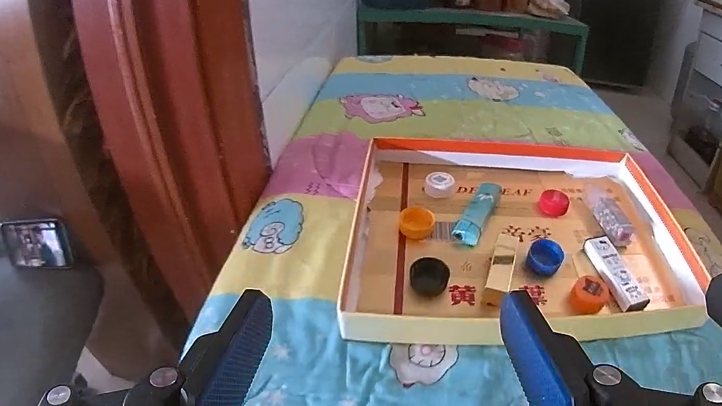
> How broad is the black cap located at (430, 277), in centimeters?
roughly 3.0 centimeters
> Can you estimate how far the shallow orange-rimmed tray located at (670, 277) is from the black cap located at (430, 277), in centimeters?
roughly 22.8 centimeters
> Along the viewing direction, how far away is the black cap located at (430, 277), in centimeters?
roughly 29.0 centimeters
> How much distance separates the camera from the shallow orange-rimmed tray, in centimeters?
roughly 29.2 centimeters
